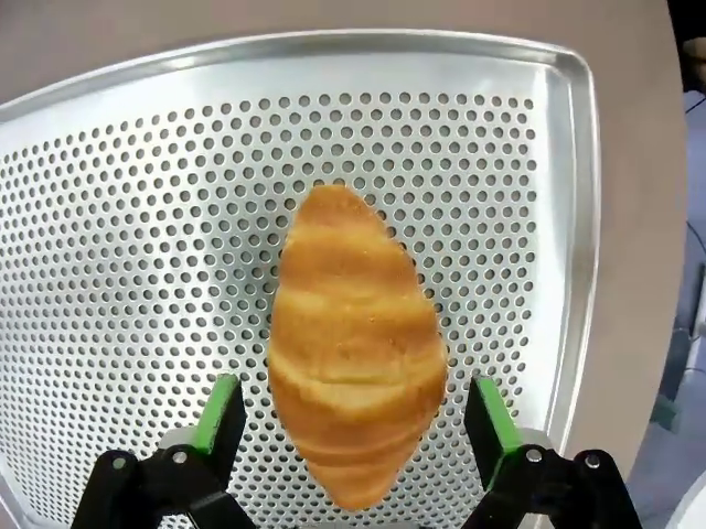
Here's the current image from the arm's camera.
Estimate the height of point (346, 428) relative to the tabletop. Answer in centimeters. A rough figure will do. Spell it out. five centimetres
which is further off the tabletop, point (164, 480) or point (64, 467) point (164, 480)
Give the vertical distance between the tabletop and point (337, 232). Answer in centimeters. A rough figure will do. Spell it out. three centimetres
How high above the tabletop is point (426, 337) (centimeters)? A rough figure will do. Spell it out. four centimetres
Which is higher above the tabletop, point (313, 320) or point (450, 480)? point (313, 320)
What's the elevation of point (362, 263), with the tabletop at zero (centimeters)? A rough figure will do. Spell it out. four centimetres
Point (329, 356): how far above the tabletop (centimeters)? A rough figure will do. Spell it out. five centimetres
